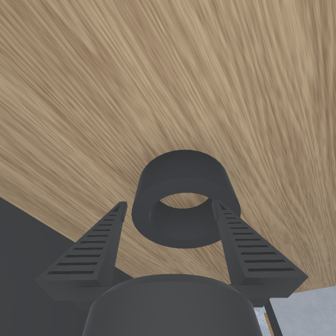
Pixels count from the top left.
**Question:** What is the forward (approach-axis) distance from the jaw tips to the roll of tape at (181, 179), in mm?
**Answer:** 23mm

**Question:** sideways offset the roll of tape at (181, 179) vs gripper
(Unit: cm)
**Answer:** right: 1.1cm

